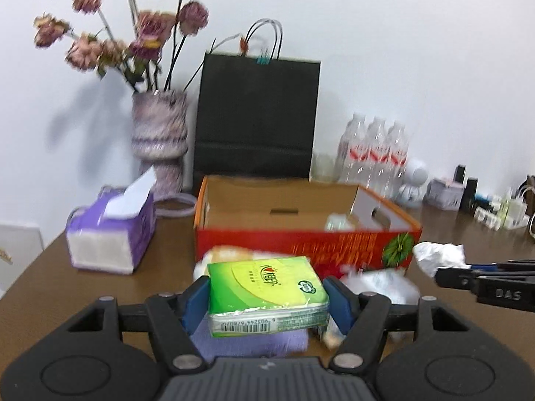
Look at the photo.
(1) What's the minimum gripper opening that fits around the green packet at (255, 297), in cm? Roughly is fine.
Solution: 6 cm
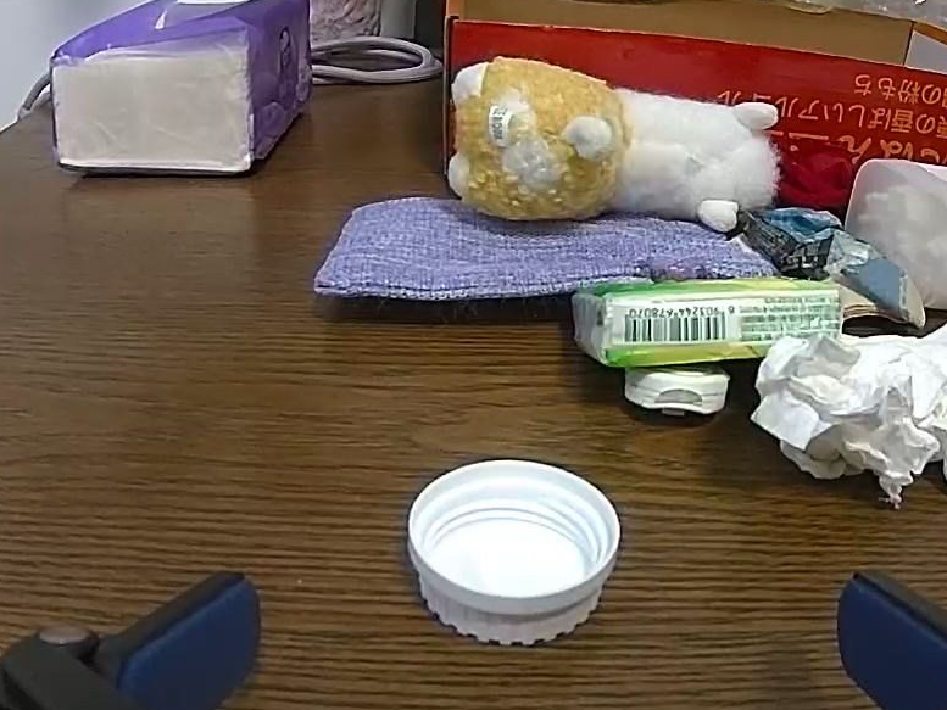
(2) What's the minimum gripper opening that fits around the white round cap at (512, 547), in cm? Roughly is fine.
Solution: 4 cm
